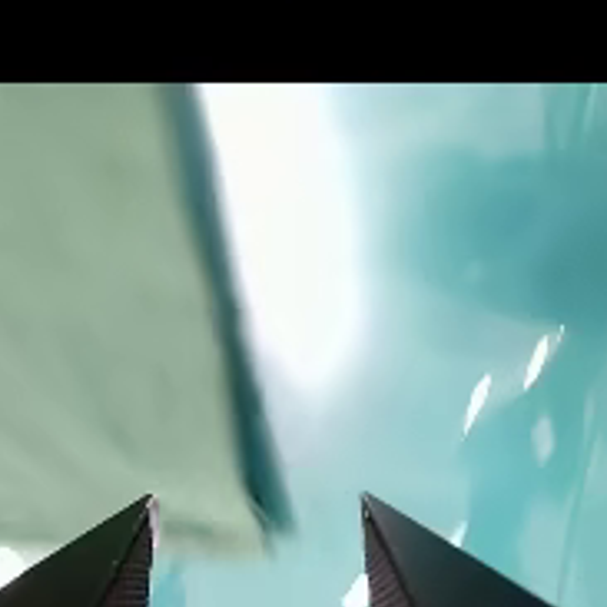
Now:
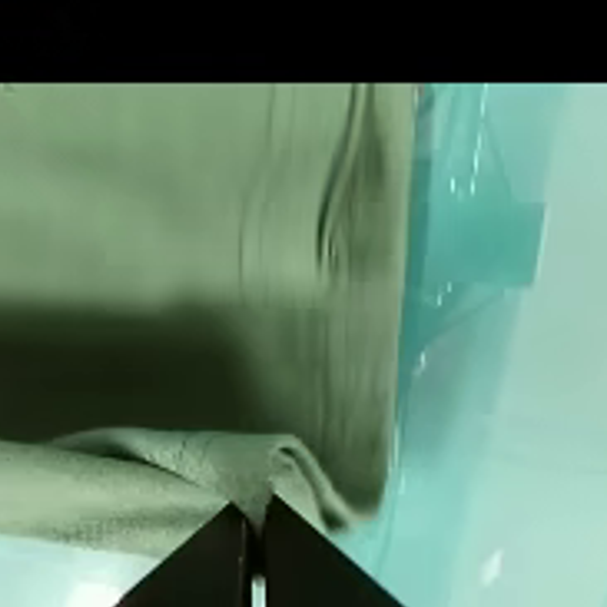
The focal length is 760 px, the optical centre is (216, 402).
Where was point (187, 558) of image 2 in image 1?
on the gripper
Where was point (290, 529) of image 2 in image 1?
on the gripper
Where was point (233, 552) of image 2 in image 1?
on the gripper
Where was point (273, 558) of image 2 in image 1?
on the gripper
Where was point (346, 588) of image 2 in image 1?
on the gripper
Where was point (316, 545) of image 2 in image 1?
on the gripper
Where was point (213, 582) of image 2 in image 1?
on the gripper
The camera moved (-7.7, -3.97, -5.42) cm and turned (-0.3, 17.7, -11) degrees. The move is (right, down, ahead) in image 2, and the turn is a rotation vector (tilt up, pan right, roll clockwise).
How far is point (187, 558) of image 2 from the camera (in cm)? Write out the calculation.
Match in image 1: it moves with the camera, so can't triangulate
Depth ≈ 13.1 cm
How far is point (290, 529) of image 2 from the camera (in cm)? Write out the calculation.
Match in image 1: it moves with the camera, so can't triangulate
Depth ≈ 14.6 cm
